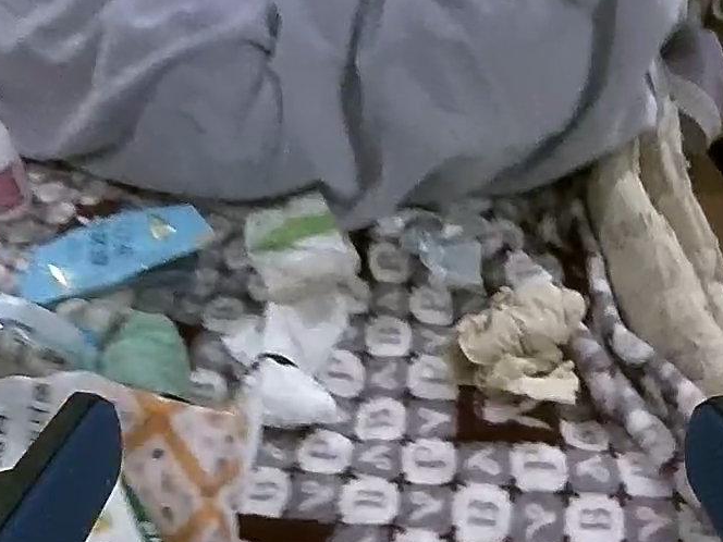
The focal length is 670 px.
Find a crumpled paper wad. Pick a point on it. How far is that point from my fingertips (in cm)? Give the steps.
Where the fingertips would meet: at (398, 396), depth ≈ 12.9 cm
Crumpled paper wad: at (519, 340), depth ≈ 31.2 cm
Ahead = object depth - fingertip depth = 31.2 - 12.9 = 18.3 cm
Right of the fingertips ≈ 5.9 cm
Down from the fingertips ≈ 2.5 cm
Distance = sqrt(ahead^2 + right^2 + down^2) = sqrt(18.3^2 + 5.9^2 + 2.5^2) = 19.4 cm
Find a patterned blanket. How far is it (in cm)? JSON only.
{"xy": [497, 540], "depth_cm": 25.0}
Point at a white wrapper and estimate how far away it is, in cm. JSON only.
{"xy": [293, 357], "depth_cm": 33.4}
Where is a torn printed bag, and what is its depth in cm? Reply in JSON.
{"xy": [181, 472], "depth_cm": 22.4}
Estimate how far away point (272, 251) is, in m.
0.378
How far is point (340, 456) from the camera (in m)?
0.296
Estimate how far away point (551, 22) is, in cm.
36.1
